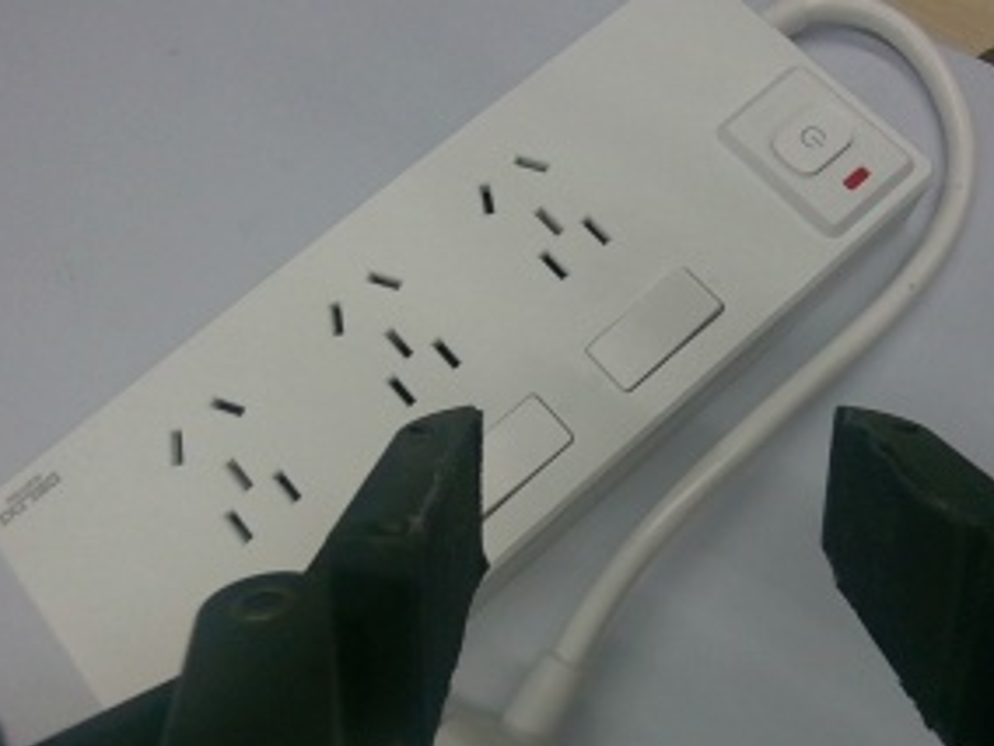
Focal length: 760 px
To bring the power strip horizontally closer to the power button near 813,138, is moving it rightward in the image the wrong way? no
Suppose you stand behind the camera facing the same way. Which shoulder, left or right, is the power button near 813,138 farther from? left
